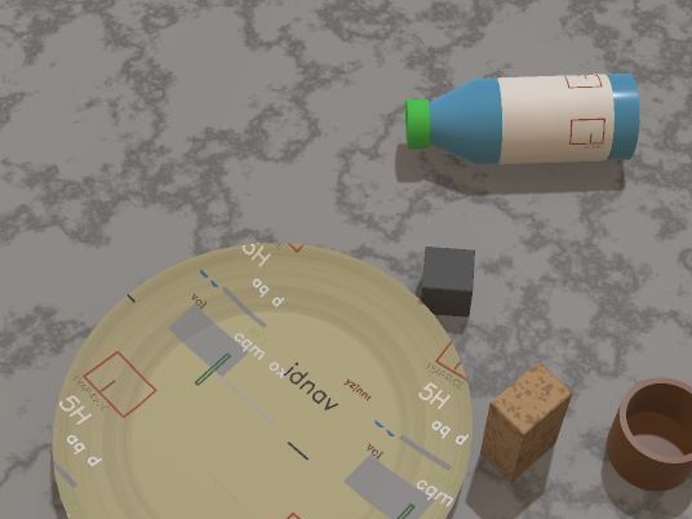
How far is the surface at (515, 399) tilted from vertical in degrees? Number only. 90
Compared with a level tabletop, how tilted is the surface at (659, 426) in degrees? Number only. 0
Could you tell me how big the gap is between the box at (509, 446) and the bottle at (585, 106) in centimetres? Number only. 16.1
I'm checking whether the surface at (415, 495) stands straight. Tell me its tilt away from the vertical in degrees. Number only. 71
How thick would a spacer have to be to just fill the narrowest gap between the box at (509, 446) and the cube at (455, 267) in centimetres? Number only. 6.8
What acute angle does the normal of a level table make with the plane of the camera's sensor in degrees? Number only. 56
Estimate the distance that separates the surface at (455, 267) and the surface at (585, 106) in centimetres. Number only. 12.9
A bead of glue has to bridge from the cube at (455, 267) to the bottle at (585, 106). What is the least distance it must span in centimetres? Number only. 7.1
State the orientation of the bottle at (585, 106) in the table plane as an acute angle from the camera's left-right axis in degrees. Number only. 1
